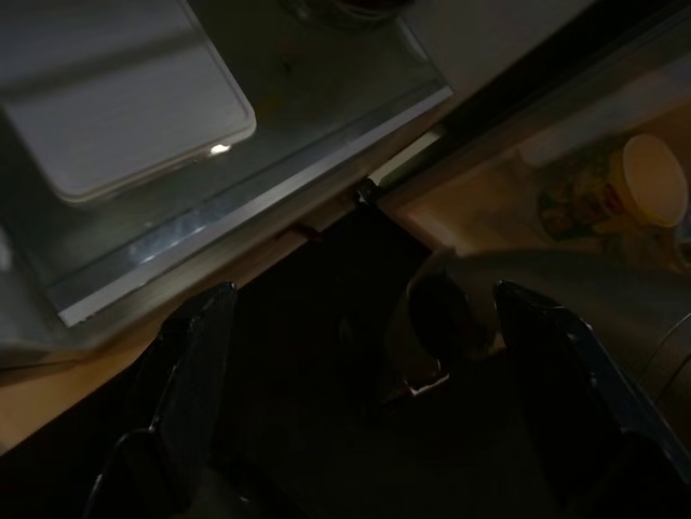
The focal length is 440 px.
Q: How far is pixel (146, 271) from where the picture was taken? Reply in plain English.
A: Somewhere near 37.1 centimetres.
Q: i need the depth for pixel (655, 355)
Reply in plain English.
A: It's roughly 23.9 centimetres from the lens.
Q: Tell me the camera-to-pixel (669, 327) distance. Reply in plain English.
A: I'd say 24.4 centimetres.
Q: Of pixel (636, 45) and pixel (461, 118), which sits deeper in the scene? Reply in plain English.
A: Pixel (461, 118) is further away.
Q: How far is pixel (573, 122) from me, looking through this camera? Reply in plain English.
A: Depth: 42.5 centimetres.
